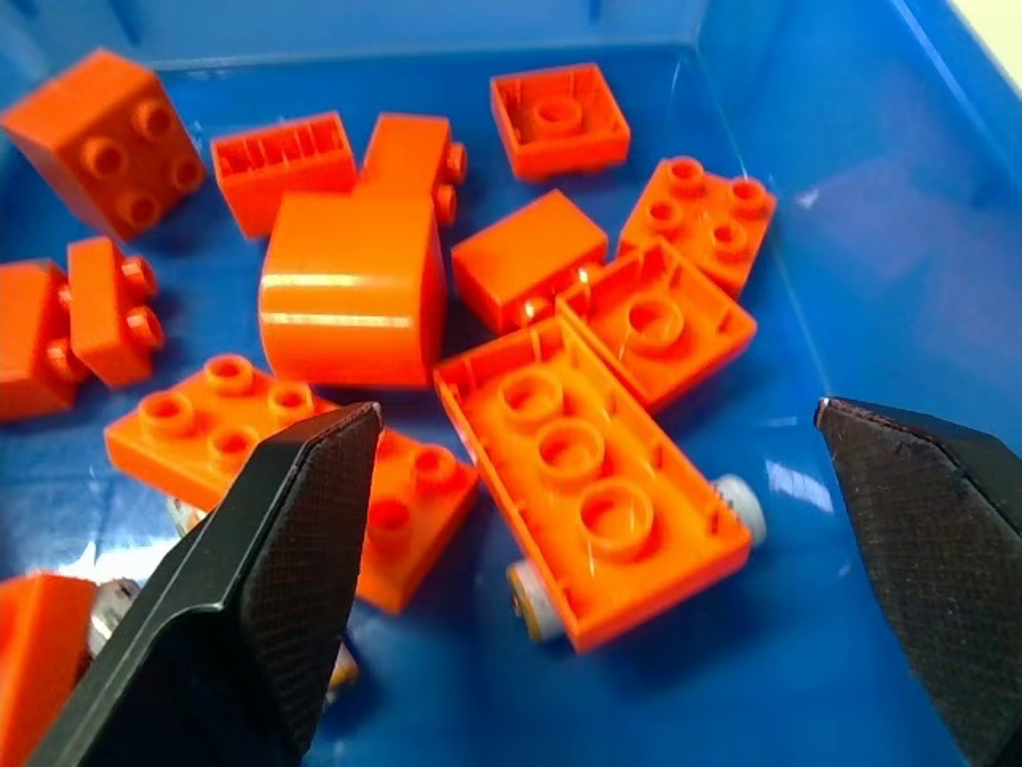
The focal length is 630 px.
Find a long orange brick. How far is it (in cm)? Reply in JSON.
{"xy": [591, 478], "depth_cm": 11.1}
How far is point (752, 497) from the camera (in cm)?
11.9
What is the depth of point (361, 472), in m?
0.092
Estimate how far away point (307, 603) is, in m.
0.070
